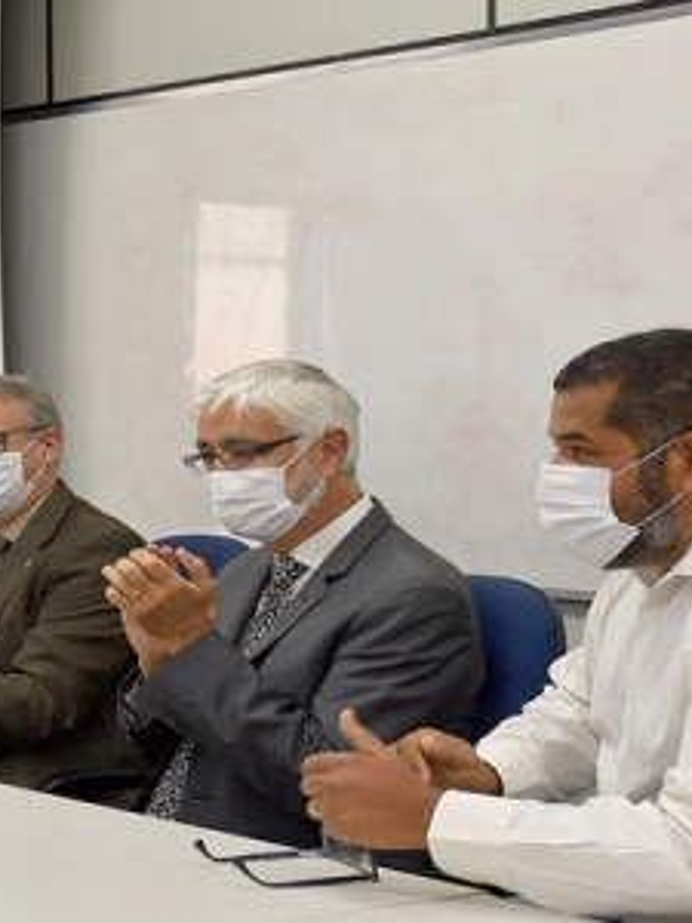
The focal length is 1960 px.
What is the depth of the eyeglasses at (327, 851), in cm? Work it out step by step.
Edge pixels: (201, 856), (372, 857)
Physical span: about 17.1 cm
Apparent span = sqrt((372 - 201)^2 + (857 - 856)^2) = 171 px
Distance from the camera = focal length * physical span / apparent span = 1960 * 17.1 / 171 = 196.0 cm
